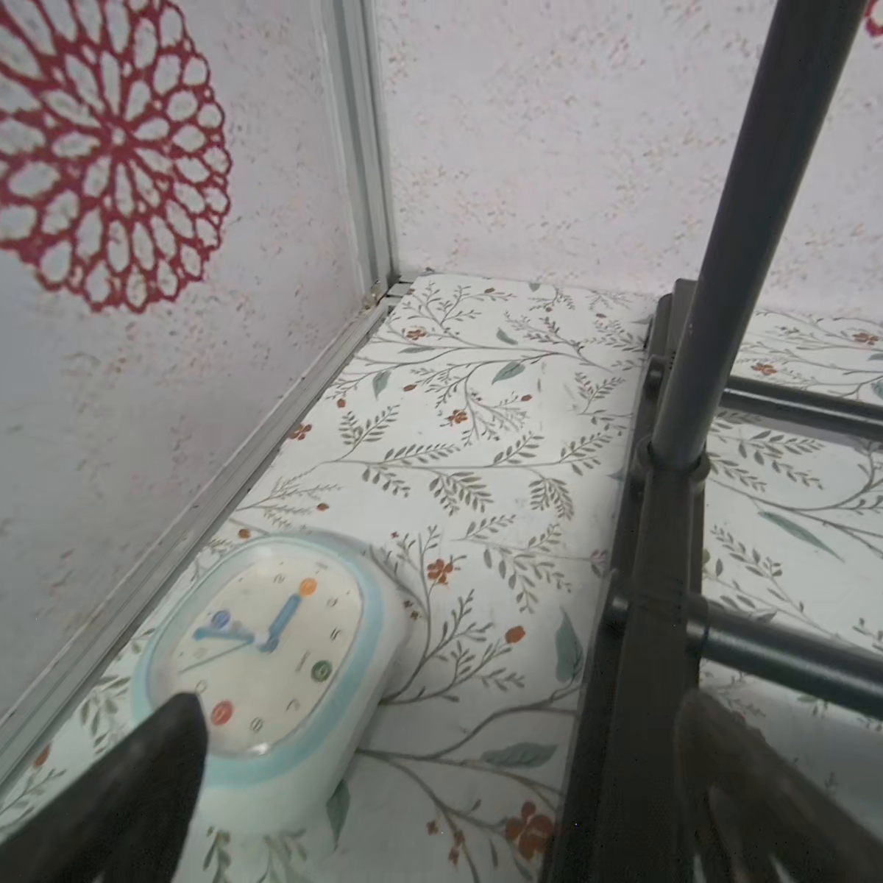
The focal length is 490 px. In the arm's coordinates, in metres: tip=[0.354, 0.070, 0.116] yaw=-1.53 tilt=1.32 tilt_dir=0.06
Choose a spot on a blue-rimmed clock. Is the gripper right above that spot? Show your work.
Blue-rimmed clock: pixel (265, 650)
Going straight down, the gripper lands at: (471, 854)
Offset right in the picture ≈ -0.081 m
Offset up in the picture ≈ 0.060 m
Picture right, in the arm's axes = (cos(yaw), sin(yaw)) = (cos(-1.53), sin(-1.53)) = (0.041, -0.999)
Picture up, in the arm's axes = (-sin(yaw), cos(yaw)) = (0.999, 0.041)
Move = offset right × picture right + offset up × picture up = -0.081 × (0.041, -0.999) + 0.060 × (0.999, 0.041) = (0.057, 0.083) m
Goal = tip + move = (0.354, 0.070) + (0.057, 0.083) = (0.411, 0.153) m
Distance to move = √(0.057² + 0.083²) = 0.101 m
Lined up (within 0.02 m)? 0.101 ≥ 0.02, so no
